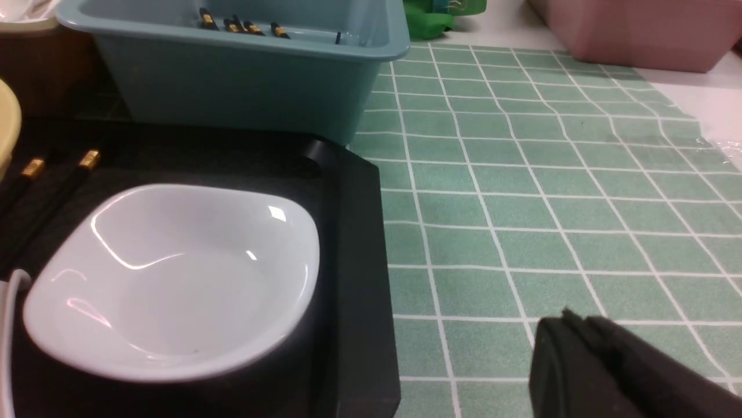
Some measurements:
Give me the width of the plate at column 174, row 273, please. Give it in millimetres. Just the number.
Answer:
130
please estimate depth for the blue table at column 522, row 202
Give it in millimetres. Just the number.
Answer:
391
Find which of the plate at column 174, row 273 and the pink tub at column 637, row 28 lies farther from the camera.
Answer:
pink tub
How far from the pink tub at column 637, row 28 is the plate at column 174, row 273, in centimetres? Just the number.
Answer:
56.3
